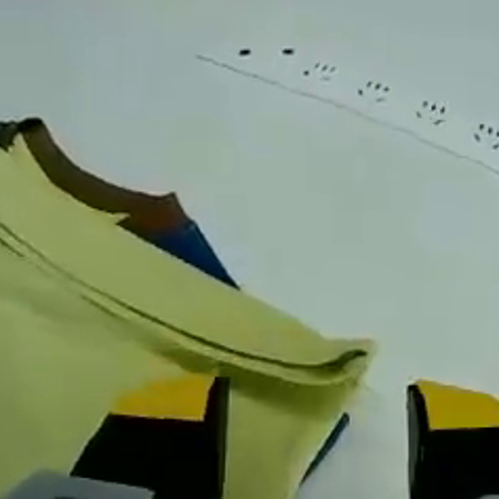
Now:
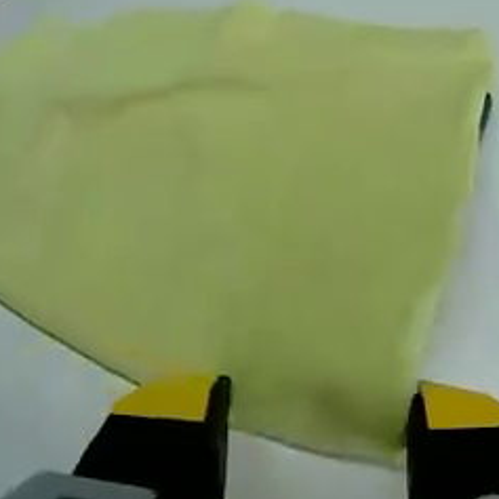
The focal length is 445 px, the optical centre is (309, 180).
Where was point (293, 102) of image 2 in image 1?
[114, 355]
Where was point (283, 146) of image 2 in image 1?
[87, 414]
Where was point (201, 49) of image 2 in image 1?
[59, 217]
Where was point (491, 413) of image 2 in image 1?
on the gripper
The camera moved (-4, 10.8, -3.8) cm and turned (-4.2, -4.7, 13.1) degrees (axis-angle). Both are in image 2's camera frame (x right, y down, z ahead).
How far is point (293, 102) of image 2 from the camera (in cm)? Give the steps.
Match in image 1: (114, 355)
Lens distortion: too large to triangulate
Estimated depth ≈ 20.1 cm
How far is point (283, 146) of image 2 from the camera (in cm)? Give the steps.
Match in image 1: (87, 414)
Lens distortion: too large to triangulate
Estimated depth ≈ 18.5 cm
